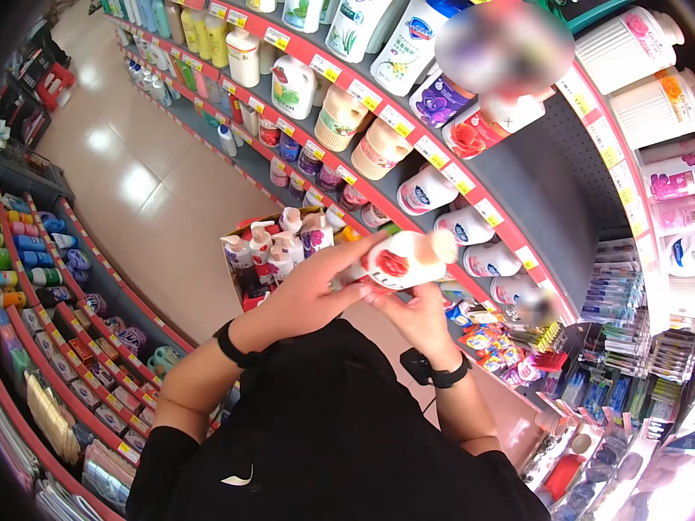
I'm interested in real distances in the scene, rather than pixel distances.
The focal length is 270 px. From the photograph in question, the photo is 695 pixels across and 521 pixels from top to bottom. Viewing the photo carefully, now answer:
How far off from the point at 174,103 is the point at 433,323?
1.679 meters

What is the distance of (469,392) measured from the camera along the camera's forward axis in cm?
33.3

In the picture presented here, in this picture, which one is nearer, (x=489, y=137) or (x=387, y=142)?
(x=489, y=137)

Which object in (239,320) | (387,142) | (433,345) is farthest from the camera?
(387,142)

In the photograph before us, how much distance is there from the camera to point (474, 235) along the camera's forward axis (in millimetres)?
600

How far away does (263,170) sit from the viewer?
3.974 ft

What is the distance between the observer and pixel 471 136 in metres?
0.348

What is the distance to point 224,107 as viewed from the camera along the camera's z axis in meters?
0.822

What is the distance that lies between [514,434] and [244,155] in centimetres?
326.2

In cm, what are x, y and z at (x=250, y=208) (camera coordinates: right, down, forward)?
(-48.2, -25.6, 125.2)

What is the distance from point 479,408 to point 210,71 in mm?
1078

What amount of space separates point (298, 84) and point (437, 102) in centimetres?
33.6

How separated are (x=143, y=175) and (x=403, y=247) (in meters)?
1.710

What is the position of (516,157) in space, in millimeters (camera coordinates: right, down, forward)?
(345, -213, 439)

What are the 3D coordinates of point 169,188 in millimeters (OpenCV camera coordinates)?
(-1035, -414, 1255)

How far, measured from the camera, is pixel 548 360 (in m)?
1.205

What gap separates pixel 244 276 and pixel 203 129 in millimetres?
926

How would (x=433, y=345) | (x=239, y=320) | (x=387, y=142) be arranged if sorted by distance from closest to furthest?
(x=239, y=320) < (x=433, y=345) < (x=387, y=142)

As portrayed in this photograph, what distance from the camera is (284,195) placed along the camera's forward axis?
1258mm

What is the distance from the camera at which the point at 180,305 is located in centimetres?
125.3

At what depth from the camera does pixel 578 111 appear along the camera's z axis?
16.7 cm
